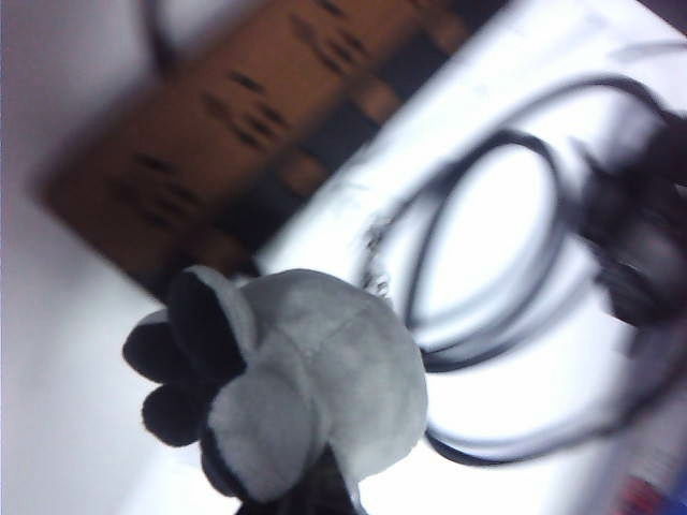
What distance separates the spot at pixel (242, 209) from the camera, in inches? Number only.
7.2

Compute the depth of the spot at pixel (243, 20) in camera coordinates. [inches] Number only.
6.8

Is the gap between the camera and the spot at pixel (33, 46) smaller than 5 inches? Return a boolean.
false

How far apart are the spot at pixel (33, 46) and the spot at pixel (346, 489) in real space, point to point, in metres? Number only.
0.192

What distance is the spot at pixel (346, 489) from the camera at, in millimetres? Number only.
82

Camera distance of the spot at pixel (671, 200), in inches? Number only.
10.5

